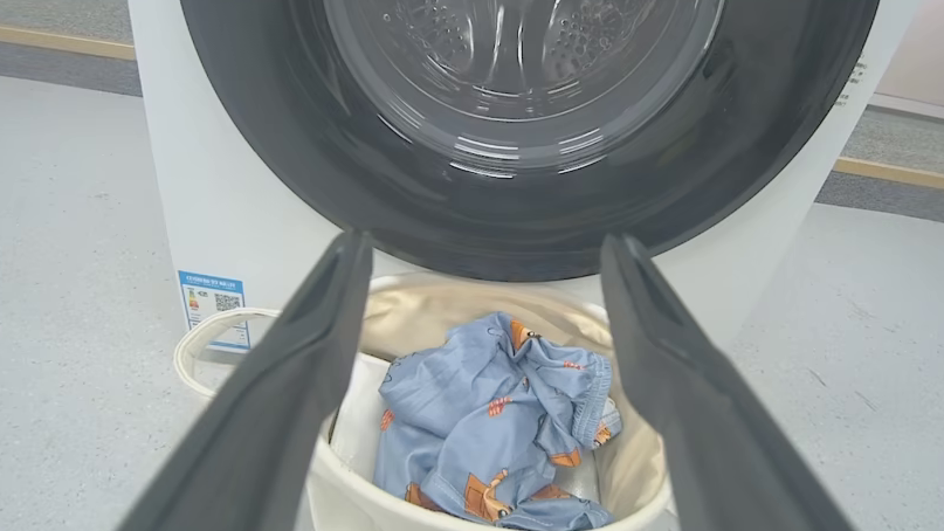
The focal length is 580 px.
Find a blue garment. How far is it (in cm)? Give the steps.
Location: (500, 413)
Opposite edges: (389, 408), (618, 432)
Apparent span = √((618 - 389)² + (432 - 408)²) = 230 px
Actual span ≈ 19.7 cm
Depth = focal length × actual span / apparent span = 580 × 19.7 / 230 = 49.7 cm
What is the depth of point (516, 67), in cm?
50.2
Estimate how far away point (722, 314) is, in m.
0.611
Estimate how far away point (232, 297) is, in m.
0.617
